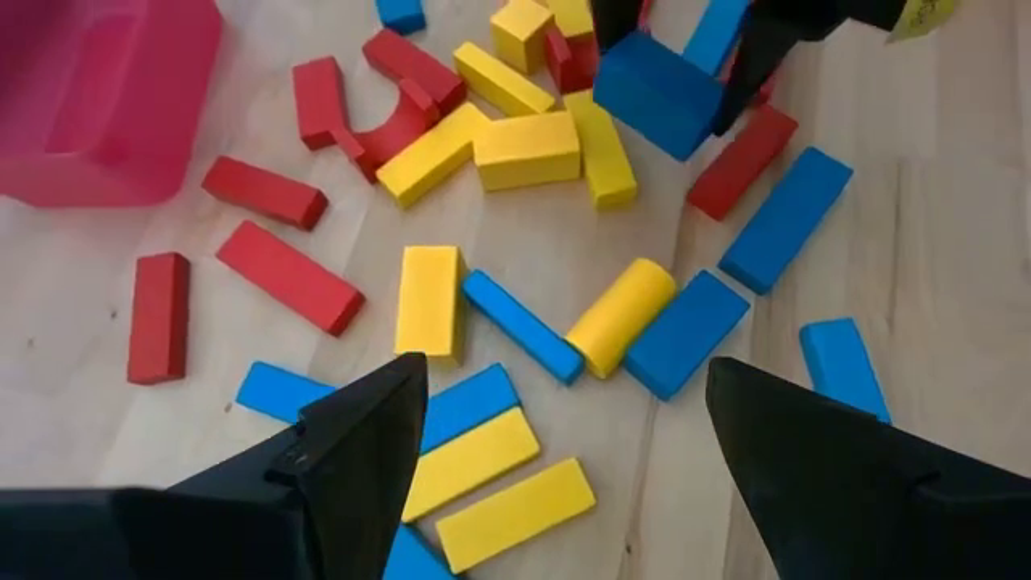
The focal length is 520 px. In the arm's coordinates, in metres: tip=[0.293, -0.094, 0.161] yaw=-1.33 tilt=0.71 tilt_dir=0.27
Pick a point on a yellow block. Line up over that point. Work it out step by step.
Yellow block: at (550, 498)
Going straight down, the gripper lands at: (551, 448)
Offset right in the image ≈ -0.002 m
Offset up in the image ≈ -0.024 m
Image right, in the arm's axes = (cos(yaw), sin(yaw)) = (cos(-1.33), sin(-1.33)) = (0.238, -0.971)
Image up, in the arm's axes = (-sin(yaw), cos(yaw)) = (0.971, 0.238)
Move = offset right × image right + offset up × image up = -0.002 × (0.238, -0.971) + (-0.024) × (0.971, 0.238) = (-0.024, -0.004) m
New position = tip + move = (0.293, -0.094) + (-0.024, -0.004) = (0.269, -0.098) m
Distance to move = √((-0.024)² + (-0.004)²) = 0.024 m
Already lined up (within 0.02 m)? 0.024 ≥ 0.02, so no
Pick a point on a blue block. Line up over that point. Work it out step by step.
Blue block: at (767, 244)
Going straight down, the gripper lands at: (551, 448)
Offset right in the image ≈ 0.120 m
Offset up in the image ≈ 0.104 m
Image right, in the arm's axes = (cos(yaw), sin(yaw)) = (cos(-1.33), sin(-1.33)) = (0.238, -0.971)
Image up, in the arm's axes = (-sin(yaw), cos(yaw)) = (0.971, 0.238)
Move = offset right × image right + offset up × image up = 0.120 × (0.238, -0.971) + 0.104 × (0.971, 0.238) = (0.130, -0.092) m
New position = tip + move = (0.293, -0.094) + (0.130, -0.092) = (0.423, -0.186) m
Distance to move = √(0.130² + (-0.092)²) = 0.159 m
Already lined up (within 0.02 m)? 0.159 ≥ 0.02, so no
